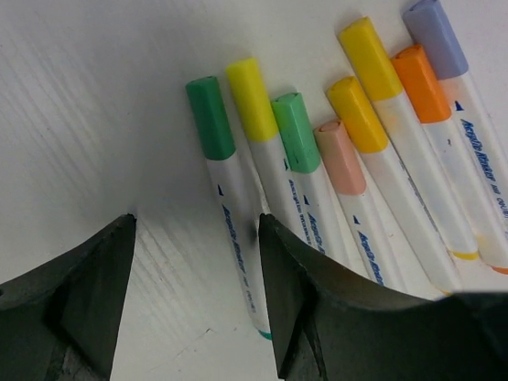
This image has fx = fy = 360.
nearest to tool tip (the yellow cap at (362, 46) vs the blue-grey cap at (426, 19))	the yellow cap
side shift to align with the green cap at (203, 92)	right: 0.2 centimetres
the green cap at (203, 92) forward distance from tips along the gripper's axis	2.6 centimetres
